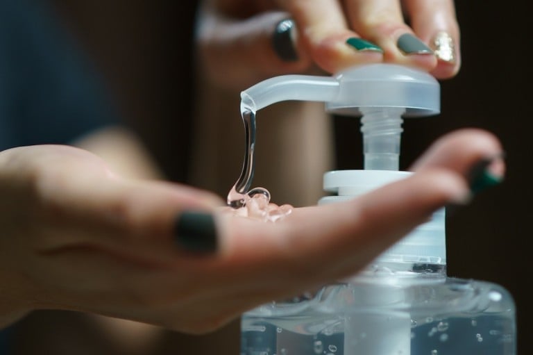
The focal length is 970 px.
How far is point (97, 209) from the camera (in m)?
0.191
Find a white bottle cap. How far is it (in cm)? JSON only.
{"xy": [411, 242], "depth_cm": 26.4}
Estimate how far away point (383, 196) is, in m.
0.186
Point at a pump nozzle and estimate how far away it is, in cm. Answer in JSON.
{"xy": [360, 100], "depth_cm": 26.7}
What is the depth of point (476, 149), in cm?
18.5
